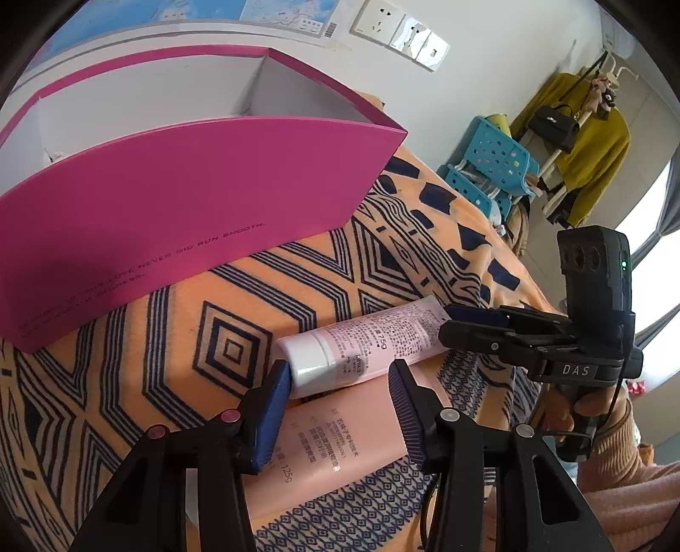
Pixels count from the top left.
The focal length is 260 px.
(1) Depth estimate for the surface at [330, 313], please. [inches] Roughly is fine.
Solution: 7 inches.
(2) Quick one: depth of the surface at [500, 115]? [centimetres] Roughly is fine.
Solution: 53 centimetres.
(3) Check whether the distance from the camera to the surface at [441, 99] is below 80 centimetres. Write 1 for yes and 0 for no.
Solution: 1
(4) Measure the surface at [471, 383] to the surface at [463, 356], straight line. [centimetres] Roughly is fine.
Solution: 2 centimetres.
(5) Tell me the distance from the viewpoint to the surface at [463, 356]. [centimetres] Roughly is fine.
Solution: 19 centimetres.
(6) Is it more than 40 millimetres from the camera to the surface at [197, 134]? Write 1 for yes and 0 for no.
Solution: 1
